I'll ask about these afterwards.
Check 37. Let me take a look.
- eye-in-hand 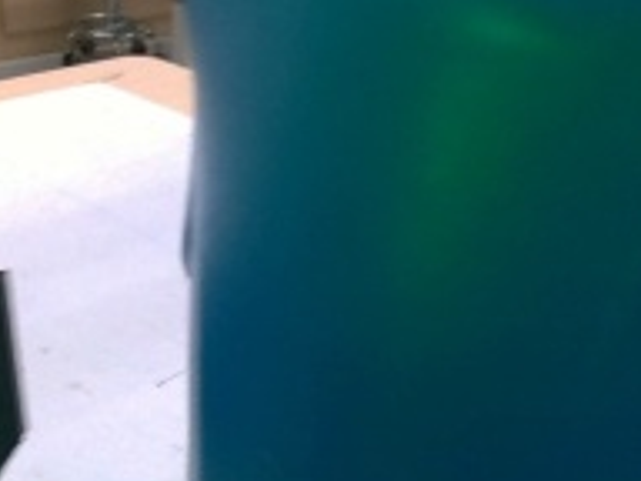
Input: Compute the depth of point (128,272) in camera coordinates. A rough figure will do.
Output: Approximately 29 cm
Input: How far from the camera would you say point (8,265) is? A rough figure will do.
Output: Approximately 28 cm
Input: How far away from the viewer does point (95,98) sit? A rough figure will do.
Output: Approximately 47 cm
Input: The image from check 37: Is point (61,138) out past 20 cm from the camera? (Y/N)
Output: Y
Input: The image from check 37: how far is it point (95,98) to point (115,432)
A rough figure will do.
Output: Approximately 31 cm
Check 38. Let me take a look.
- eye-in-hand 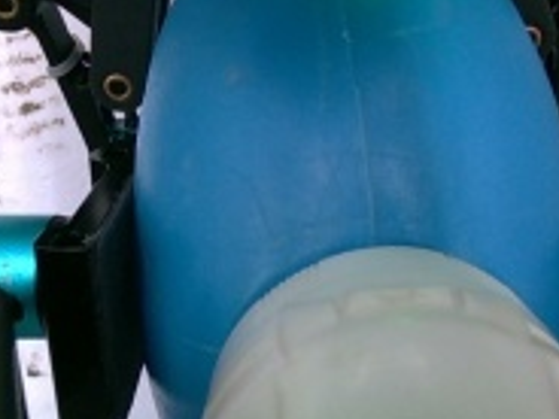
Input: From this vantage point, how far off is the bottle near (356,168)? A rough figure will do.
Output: Approximately 7 cm
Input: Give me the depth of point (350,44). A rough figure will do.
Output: Approximately 7 cm
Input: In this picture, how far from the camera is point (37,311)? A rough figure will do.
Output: Approximately 8 cm
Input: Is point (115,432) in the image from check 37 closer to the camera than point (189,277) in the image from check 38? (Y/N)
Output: N
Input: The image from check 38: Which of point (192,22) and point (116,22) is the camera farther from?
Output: Point (116,22)
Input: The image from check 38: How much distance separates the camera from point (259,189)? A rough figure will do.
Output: Approximately 7 cm
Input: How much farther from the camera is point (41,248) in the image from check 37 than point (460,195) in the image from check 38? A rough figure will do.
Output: 23 cm
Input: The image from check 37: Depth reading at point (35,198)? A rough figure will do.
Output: Approximately 34 cm
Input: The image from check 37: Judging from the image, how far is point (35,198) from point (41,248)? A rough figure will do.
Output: Approximately 5 cm
